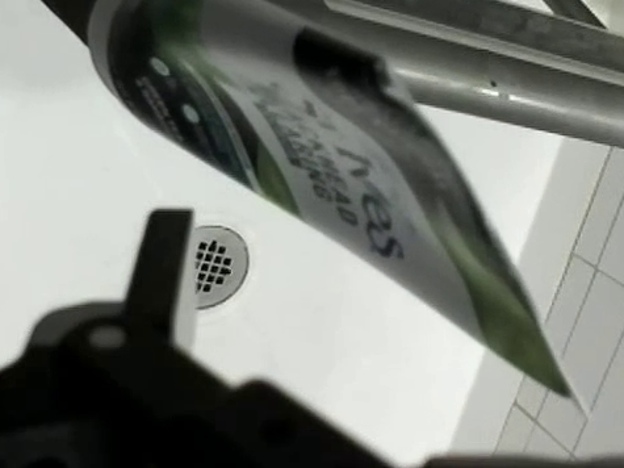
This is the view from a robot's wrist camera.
Relative to the tube seen at x=305, y=142, how far back does the spot at x=438, y=38 sit? 14.2 centimetres behind.
Between the spot at x=539, y=28 and the spot at x=346, y=109, which is at greater depth? The spot at x=539, y=28 is deeper.
How far off is the spot at x=456, y=384 from whoever took this picture? The spot at x=456, y=384 sits about 153.9 centimetres away.
For the spot at x=305, y=283 and the spot at x=9, y=462, whose distance to the camera is larger? I'd go with the spot at x=305, y=283.
